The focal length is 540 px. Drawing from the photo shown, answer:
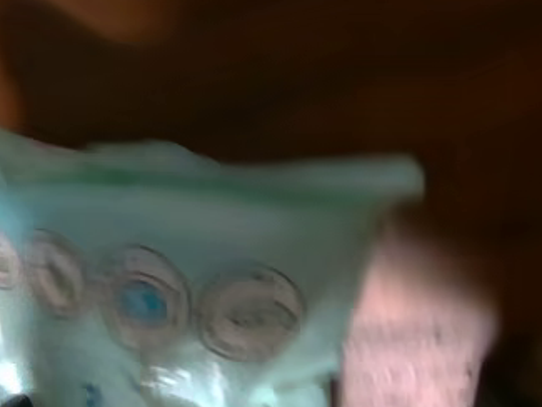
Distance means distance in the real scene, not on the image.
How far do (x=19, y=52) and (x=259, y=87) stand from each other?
0.159 feet

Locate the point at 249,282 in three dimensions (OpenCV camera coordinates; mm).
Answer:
(-3, 10, 69)

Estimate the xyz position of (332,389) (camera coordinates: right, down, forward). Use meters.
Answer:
(0.012, 0.037, 0.105)

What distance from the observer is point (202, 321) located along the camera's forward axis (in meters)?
0.070

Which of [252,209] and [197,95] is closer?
[252,209]

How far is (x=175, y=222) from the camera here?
0.069 m

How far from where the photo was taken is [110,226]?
0.071m

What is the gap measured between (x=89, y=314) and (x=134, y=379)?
1.1cm

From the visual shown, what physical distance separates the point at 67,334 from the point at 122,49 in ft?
0.164

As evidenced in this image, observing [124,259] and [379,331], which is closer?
[124,259]

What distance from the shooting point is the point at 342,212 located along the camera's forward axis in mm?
69

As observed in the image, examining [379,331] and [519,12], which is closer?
[519,12]

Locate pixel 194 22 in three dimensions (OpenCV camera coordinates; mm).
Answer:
(-13, -30, 90)

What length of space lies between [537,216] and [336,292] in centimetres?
3.6

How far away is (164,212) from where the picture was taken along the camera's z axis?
6.9 cm

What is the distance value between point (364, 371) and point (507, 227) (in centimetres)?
3.7

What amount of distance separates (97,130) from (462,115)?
0.065 metres

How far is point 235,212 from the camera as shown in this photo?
6.8 cm

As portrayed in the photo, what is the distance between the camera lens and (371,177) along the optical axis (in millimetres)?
90

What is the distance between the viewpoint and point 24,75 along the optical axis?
0.338ft

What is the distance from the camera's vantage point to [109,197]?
0.235ft
